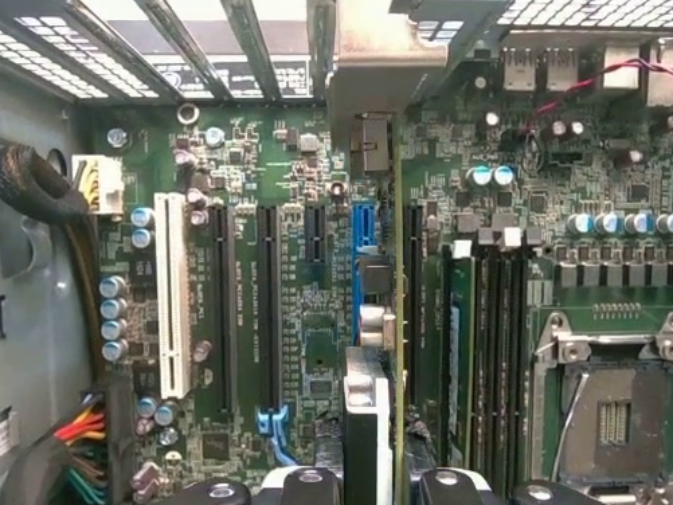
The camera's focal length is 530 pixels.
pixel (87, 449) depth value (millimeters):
203
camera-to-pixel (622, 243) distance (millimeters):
235
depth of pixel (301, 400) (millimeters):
235
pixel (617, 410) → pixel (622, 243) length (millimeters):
77
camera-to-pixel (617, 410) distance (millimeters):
237
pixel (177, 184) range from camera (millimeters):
230
